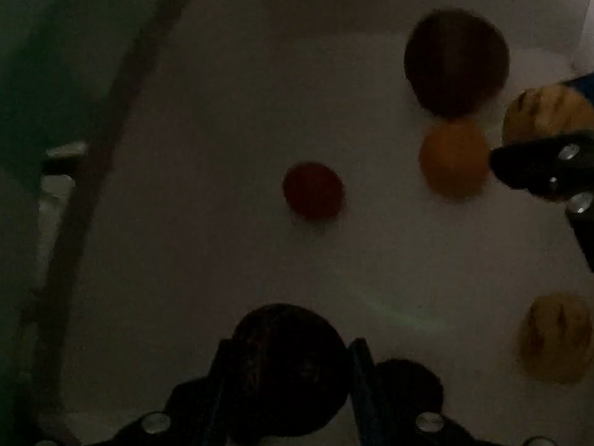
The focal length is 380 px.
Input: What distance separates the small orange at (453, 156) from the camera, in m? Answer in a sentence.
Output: Relative to the camera, the small orange at (453, 156) sits at a depth of 0.178 m.
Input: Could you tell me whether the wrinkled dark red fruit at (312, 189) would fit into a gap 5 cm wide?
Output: yep
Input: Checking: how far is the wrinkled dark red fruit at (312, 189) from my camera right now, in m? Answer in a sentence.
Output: The distance from the camera to the wrinkled dark red fruit at (312, 189) is 0.200 m.
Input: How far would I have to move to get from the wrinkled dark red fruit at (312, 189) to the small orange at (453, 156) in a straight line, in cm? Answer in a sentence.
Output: The distance from the wrinkled dark red fruit at (312, 189) to the small orange at (453, 156) is 7.6 cm.
